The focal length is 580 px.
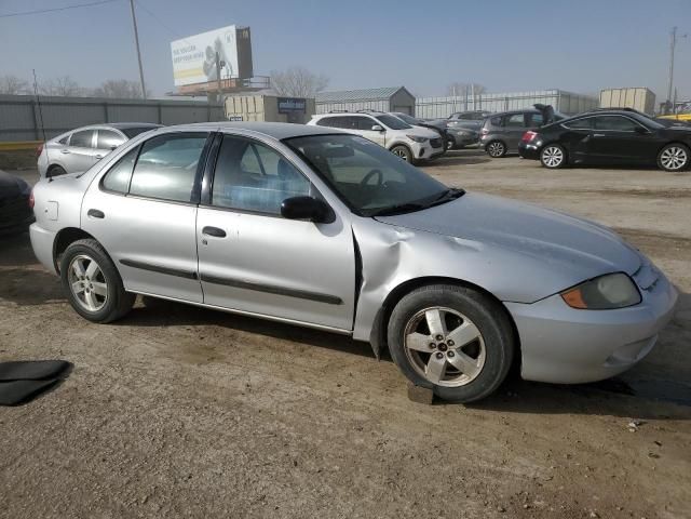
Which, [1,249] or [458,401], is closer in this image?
[458,401]

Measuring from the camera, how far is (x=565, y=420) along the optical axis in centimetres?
314

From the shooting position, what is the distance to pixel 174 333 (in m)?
4.42

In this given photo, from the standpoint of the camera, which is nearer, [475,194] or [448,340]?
[448,340]

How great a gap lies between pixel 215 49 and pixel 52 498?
70373mm

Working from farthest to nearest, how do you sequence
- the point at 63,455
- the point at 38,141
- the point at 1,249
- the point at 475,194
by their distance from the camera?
the point at 38,141, the point at 1,249, the point at 475,194, the point at 63,455

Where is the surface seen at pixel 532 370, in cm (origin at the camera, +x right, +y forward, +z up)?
(100, 310, -59)

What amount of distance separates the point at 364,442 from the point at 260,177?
1.86 m

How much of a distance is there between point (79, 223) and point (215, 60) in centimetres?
6772

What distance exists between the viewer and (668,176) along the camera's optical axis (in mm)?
12594

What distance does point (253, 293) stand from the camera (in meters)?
3.83

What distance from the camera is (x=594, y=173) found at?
13.7 meters

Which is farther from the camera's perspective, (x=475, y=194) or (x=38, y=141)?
(x=38, y=141)

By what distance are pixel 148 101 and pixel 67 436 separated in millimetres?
33026

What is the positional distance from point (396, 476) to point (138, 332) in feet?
8.45

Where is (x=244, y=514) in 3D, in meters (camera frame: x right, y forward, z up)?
(-0.43, 2.45, -1.07)

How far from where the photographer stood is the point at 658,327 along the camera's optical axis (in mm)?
3135

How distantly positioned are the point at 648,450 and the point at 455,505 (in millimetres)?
1082

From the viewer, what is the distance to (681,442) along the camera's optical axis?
2893 mm

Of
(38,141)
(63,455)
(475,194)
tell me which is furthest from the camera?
(38,141)

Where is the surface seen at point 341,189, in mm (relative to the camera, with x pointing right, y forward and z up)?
(-24, 3660, 439)

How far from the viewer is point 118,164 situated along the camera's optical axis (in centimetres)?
447

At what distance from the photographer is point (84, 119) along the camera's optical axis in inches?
1165
